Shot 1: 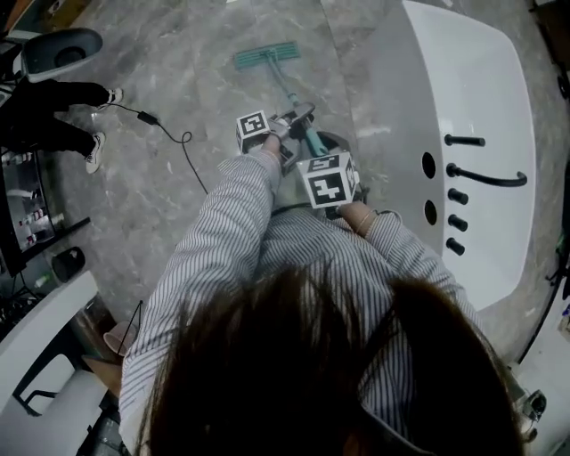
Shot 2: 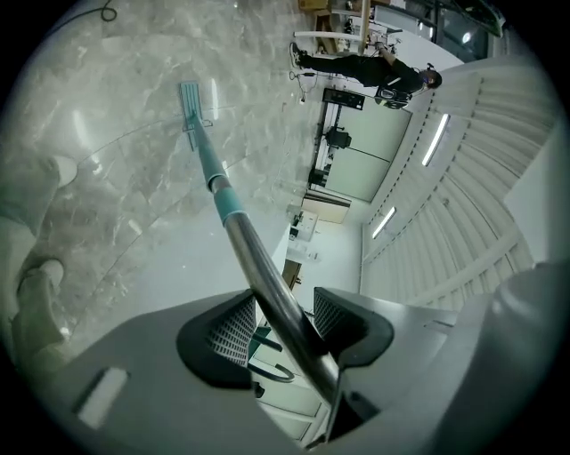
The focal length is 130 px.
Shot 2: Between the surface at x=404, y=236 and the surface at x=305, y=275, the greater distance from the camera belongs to the surface at x=305, y=275.
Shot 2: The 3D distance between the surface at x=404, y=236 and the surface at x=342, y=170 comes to 3.03 metres.
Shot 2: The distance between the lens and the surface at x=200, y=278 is 0.52 metres.
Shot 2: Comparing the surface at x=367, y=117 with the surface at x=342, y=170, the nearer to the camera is the surface at x=367, y=117.
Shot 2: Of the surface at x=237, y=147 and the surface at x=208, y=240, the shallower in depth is the surface at x=208, y=240.
